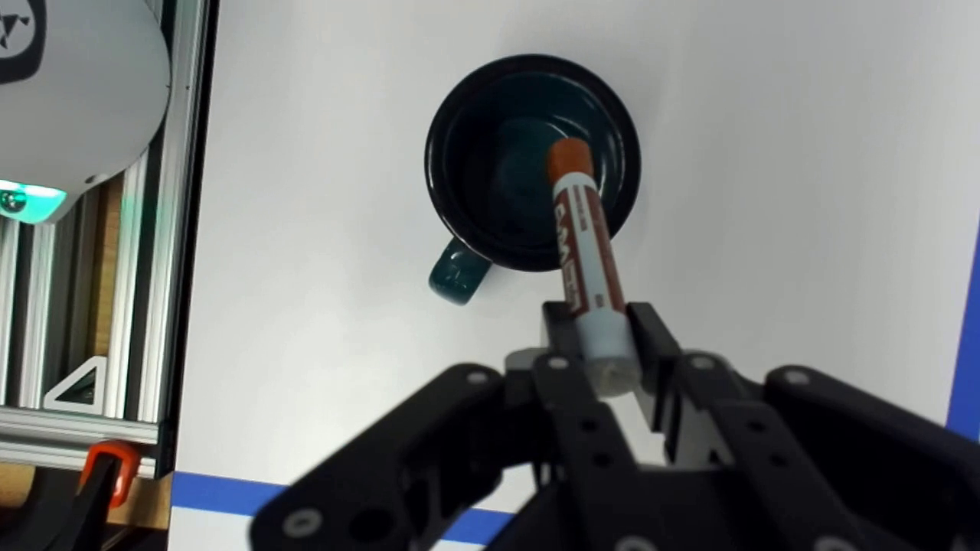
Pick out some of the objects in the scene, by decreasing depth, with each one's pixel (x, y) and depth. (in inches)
1. white triangular bracket: [99, 363]; 14.2 in
2. orange clamp: [129, 458]; 14.0 in
3. dark green mug: [488, 142]; 13.5 in

